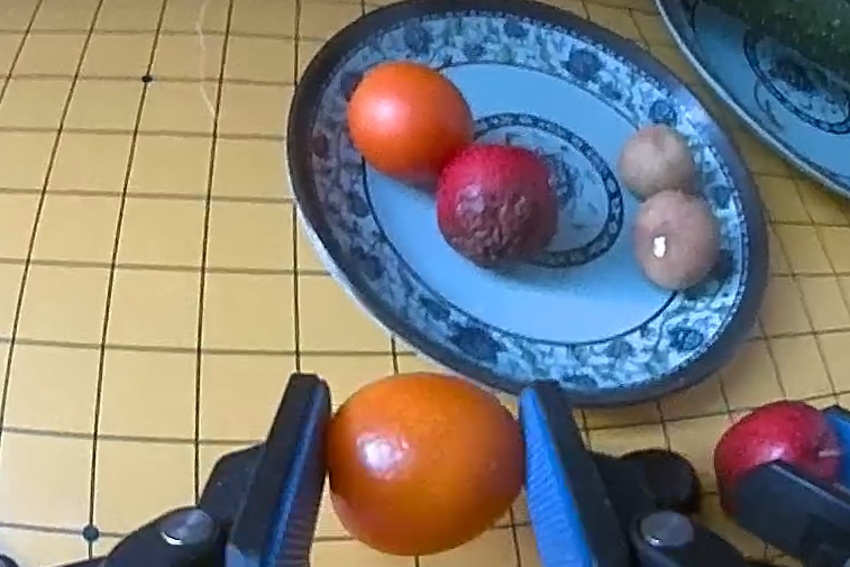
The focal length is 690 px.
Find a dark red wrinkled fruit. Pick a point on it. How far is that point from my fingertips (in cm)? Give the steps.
Where the fingertips would meet: at (415, 399), depth ≈ 13.1 cm
Dark red wrinkled fruit: at (495, 203), depth ≈ 16.1 cm
Forward = object depth - fingertip depth = 16.1 - 13.1 = 3.0 cm
Right of the fingertips ≈ 1.9 cm
Down from the fingertips ≈ -3.9 cm
Straight-line distance = √(forward² + right² + down²) = √(3.0² + 1.9² + (-3.9)²) = 5.3 cm
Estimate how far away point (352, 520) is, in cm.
10.8
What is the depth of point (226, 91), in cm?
20.3
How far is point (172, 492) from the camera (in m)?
0.135
